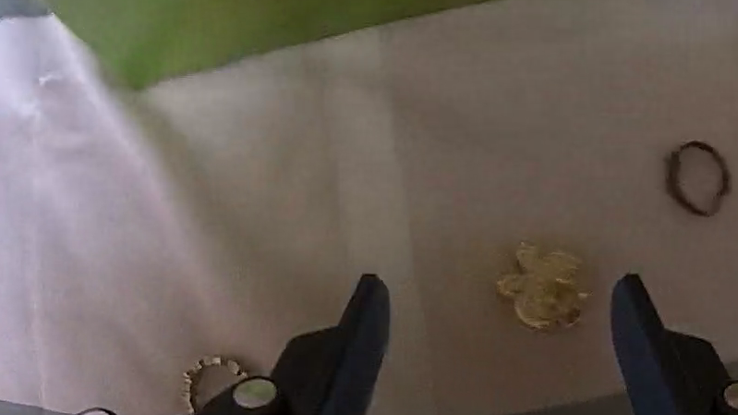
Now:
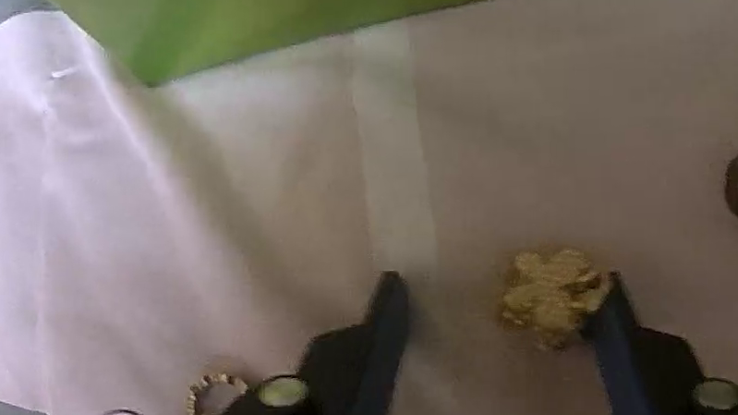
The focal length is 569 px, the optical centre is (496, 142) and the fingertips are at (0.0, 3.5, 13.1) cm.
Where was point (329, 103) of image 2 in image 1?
[309, 107]
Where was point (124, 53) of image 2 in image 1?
[113, 59]
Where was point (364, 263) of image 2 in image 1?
[344, 259]
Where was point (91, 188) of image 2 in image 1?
[83, 190]
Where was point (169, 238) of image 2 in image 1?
[161, 236]
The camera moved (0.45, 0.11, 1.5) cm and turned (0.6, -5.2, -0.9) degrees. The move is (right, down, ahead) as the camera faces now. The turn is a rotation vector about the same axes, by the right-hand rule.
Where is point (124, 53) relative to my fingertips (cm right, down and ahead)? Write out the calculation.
Match in image 1: (113, 59)
Lens distortion: large, but it mostly cancels out here
Corrected for the turn = (113, 59) rotated by (-0.6, 5.2, 0.9) degrees = (186, 64)
Disparity in x = 186 - 124 = 62 px
Pixels from centre = 186 - 496 = -310 px
Depth = (focal length × move right - pixels from centre × move ahead) / disparity = (569 × 0.45 - (-310) × 1.5) / 62 = (256.05 - (-465)) / 62 = 721.05 / 62 = 11.6 cm
Right of the camera ≈ -9.1 cm
Down from the camera ≈ -2.2 cm
From the fingertips = (right, down, depth) - fingertips = (-9.1, -2.2, 11.6) - (0.0, 3.5, 13.1) = (-9.1, -5.7, -1.5) cm
If I closed now, would that point be between the fingertips? no
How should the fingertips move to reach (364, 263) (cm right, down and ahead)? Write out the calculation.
Match in image 1: (344, 259)
Lens distortion: small
Corrected for the turn = (344, 259) rotated by (-0.6, 5.2, 0.9) degrees = (396, 261)
Disparity in x = 396 - 364 = 32 px
Pixels from centre = 396 - 496 = -100 px
Depth = (focal length × move right - pixels from centre × move ahead) / disparity = (569 × 0.45 - (-100) × 1.5) / 32 = (256.05 - (-150)) / 32 = 406.05 / 32 = 12.7 cm
Right of the camera ≈ -3.1 cm
Down from the camera ≈ 2.8 cm
From the fingertips = (right, down, depth) - fingertips = (-3.1, 2.8, 12.7) - (0.0, 3.5, 13.1) = (-3.1, -0.7, -0.4) cm
If I closed now, would that point be between the fingertips? maybe
